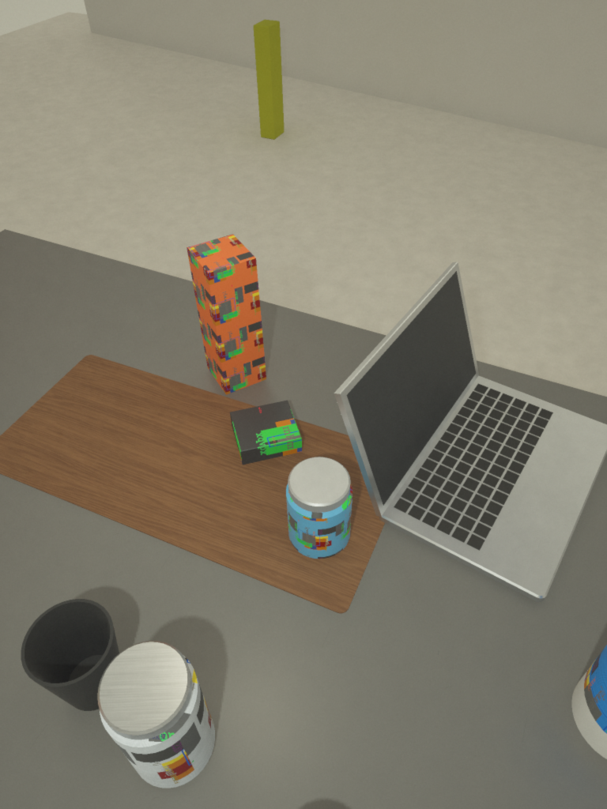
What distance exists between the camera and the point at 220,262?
0.78m

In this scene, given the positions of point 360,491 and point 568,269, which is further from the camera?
point 568,269

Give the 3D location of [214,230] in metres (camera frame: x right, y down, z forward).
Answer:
(-0.398, -0.780, 2.748)

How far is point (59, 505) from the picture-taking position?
781 millimetres

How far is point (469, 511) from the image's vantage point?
0.74m

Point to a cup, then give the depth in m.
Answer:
(70, 651), 0.618 m

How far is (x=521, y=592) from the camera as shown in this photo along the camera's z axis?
2.223ft

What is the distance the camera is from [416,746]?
0.57m

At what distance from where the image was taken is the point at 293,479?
2.185ft

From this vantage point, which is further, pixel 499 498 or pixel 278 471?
pixel 278 471

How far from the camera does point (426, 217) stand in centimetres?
279.0

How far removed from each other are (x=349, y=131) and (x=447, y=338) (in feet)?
10.07

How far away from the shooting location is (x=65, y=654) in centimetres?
61.3

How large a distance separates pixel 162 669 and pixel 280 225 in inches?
98.17

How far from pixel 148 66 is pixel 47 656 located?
187.96 inches

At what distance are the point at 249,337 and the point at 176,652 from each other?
1.558ft

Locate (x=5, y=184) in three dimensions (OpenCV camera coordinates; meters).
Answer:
(-1.517, -1.119, 3.121)

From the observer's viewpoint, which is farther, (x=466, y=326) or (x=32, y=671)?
(x=466, y=326)
